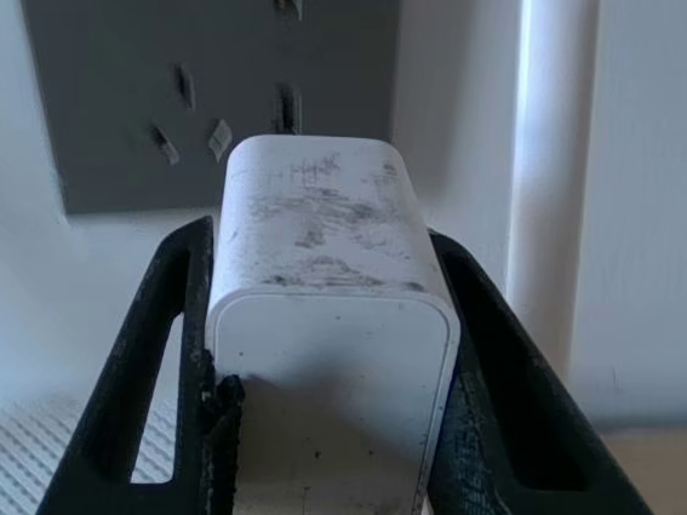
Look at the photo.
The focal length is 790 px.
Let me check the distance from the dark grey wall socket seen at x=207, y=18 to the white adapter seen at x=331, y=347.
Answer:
11 centimeters.
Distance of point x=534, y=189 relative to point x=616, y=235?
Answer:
9 centimeters.
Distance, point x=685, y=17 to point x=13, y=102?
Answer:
17 centimeters.
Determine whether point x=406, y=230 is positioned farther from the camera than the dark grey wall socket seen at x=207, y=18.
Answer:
Nope.
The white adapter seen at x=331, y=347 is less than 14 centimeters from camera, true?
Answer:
Yep.
